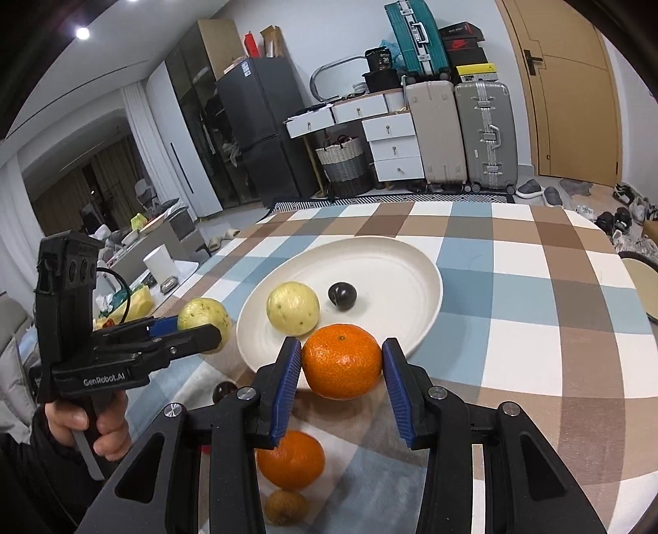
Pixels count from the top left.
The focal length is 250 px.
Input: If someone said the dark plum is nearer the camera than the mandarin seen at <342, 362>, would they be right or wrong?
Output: wrong
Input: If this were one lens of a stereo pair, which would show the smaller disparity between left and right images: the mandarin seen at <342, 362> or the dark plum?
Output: the dark plum
